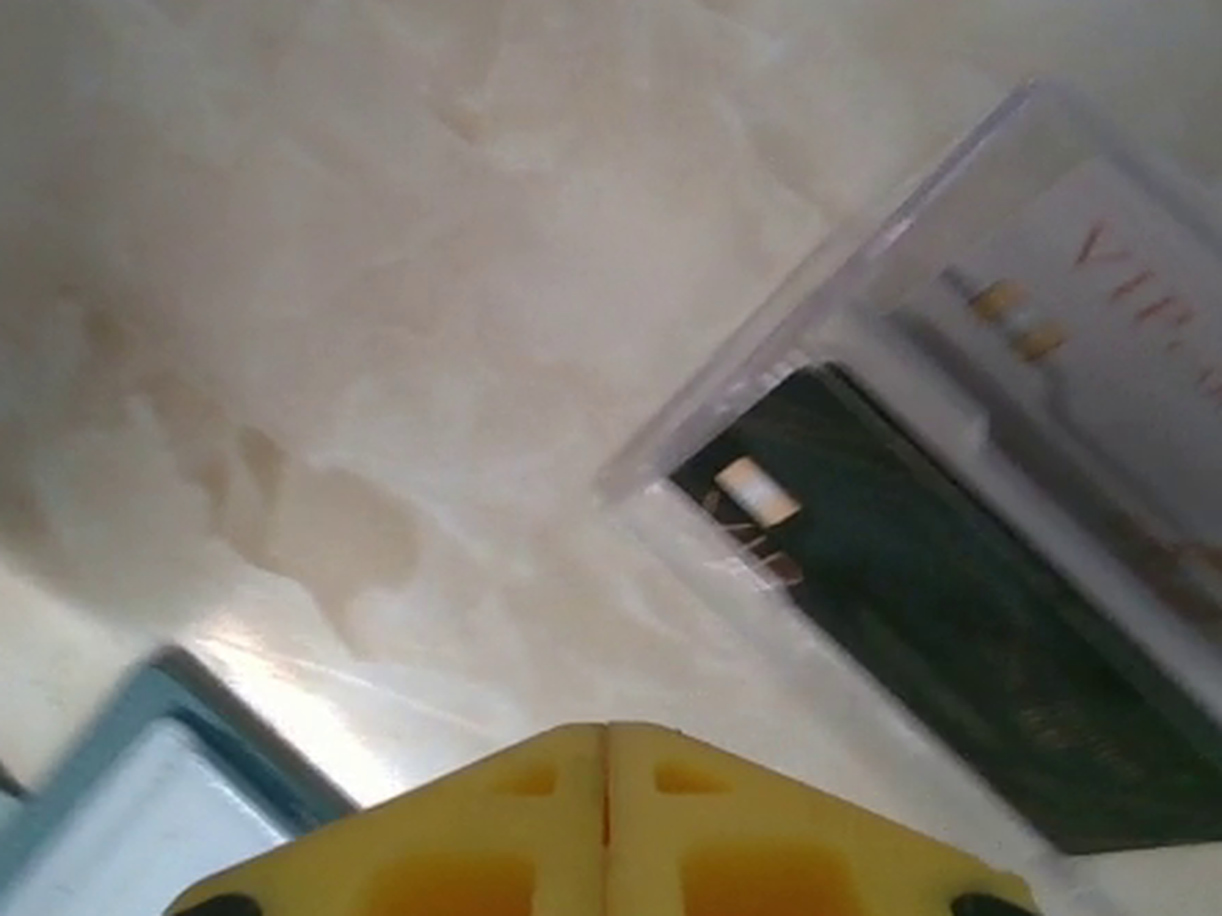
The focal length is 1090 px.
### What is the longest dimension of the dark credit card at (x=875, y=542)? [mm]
86

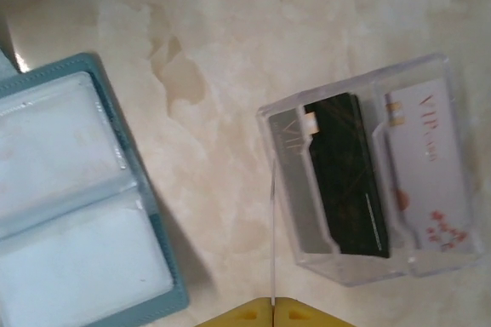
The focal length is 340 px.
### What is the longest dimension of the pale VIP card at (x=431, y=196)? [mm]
85

